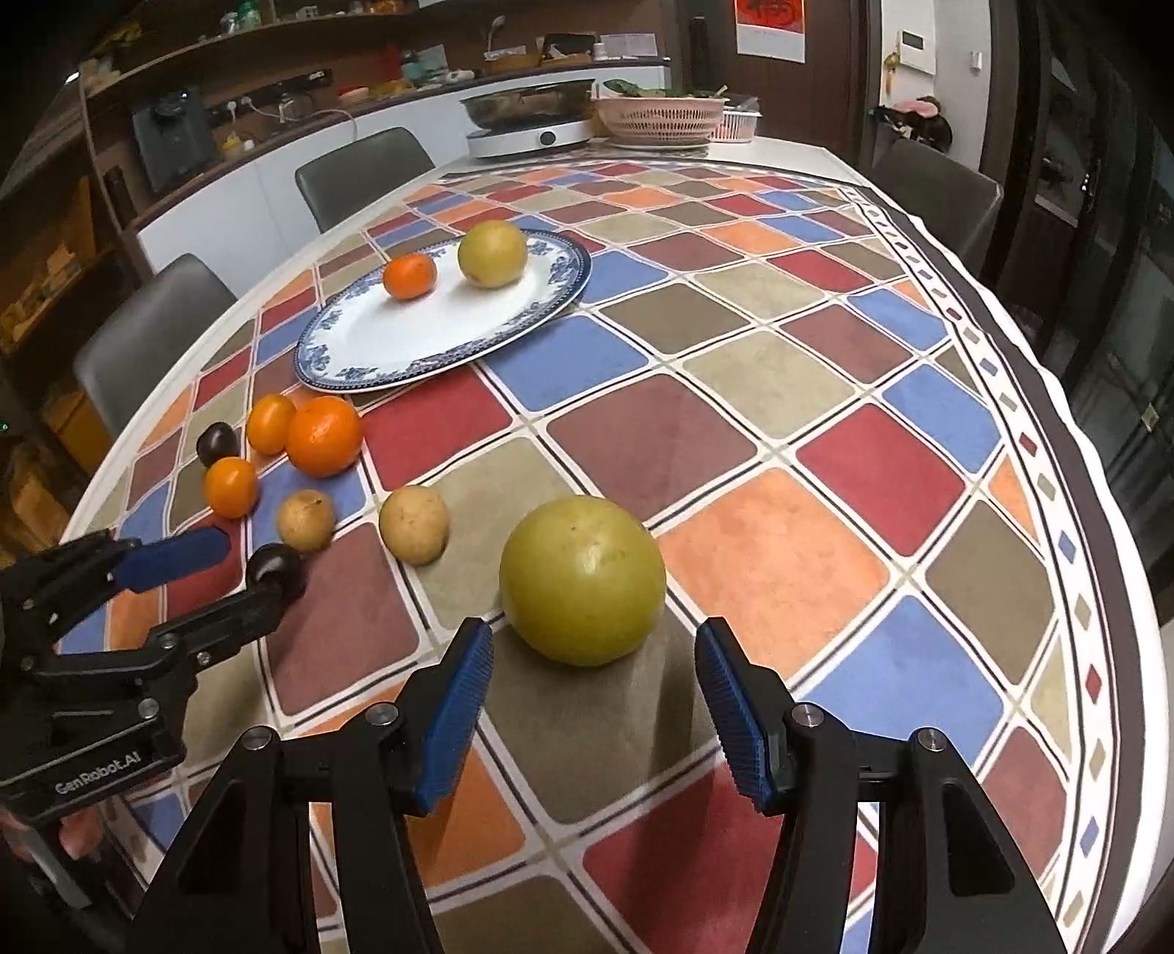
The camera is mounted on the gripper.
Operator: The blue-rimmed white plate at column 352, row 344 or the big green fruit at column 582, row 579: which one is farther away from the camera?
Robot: blue-rimmed white plate
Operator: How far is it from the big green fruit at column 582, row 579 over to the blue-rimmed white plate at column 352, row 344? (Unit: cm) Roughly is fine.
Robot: 25
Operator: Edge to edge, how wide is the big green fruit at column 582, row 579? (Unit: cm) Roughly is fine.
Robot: 5
